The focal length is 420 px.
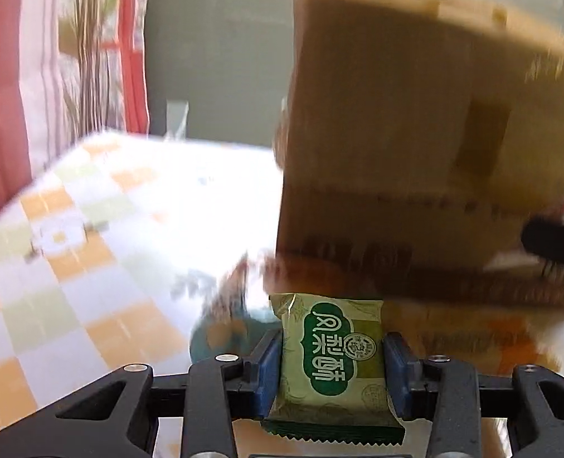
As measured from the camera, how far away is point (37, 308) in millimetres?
271

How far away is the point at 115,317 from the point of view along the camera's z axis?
0.276 metres

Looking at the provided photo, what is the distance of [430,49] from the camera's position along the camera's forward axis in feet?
0.688

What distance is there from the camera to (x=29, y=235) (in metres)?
0.343

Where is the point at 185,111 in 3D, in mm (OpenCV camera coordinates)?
(-272, -325, 1106)

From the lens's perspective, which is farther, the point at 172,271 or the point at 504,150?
the point at 172,271

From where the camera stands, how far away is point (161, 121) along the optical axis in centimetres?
114.5

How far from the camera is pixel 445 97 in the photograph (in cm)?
22.3

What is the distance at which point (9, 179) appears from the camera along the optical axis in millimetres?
426

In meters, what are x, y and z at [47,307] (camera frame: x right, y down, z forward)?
(-0.177, 0.056, 0.273)

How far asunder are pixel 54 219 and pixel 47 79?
0.750 ft

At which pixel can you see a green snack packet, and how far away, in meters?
(334, 361), 0.131 meters

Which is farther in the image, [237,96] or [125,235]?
[237,96]

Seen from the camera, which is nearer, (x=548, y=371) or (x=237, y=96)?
(x=548, y=371)

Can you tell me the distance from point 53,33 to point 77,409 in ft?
1.775

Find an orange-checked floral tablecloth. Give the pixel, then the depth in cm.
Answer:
(61,288), 29.2 cm

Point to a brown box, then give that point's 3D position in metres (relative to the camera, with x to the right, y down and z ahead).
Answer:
(462, 155), at (0.112, -0.047, 0.241)

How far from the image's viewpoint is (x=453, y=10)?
0.649ft

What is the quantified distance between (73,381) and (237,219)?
21.9cm

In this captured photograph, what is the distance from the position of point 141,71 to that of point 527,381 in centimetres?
83.6
